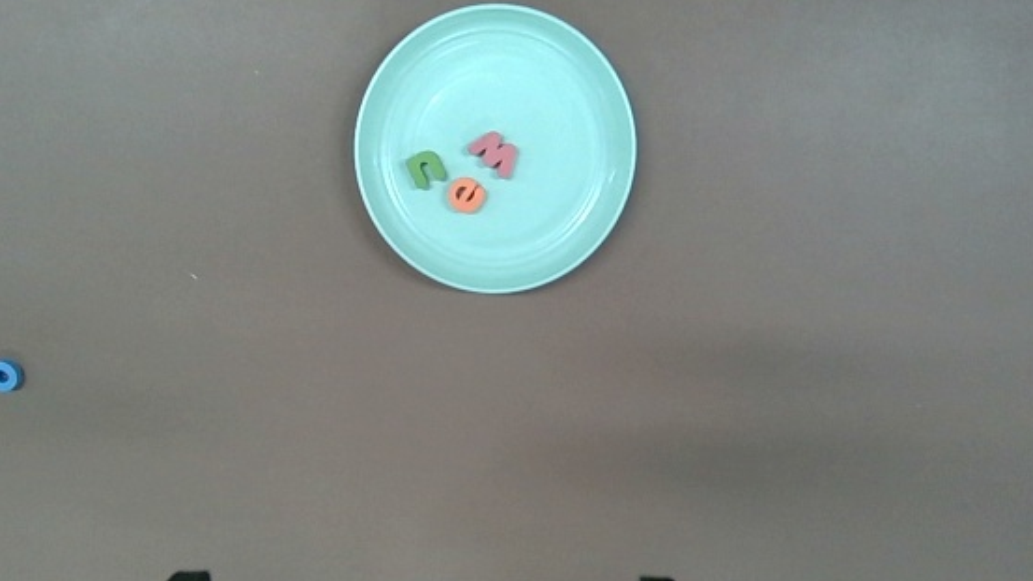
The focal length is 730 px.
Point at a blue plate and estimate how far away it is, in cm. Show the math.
Location: (497, 66)
Edge pixels: (495, 4), (495, 292)
Size in pixels = 292 - 4 = 288 px
Actual size: about 20.0 cm
Distance = focal length * actual size / size in pixels = 730 * 20.0 / 288 = 50.7 cm
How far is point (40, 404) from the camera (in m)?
0.579
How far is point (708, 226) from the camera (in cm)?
54.7
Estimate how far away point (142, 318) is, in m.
0.562
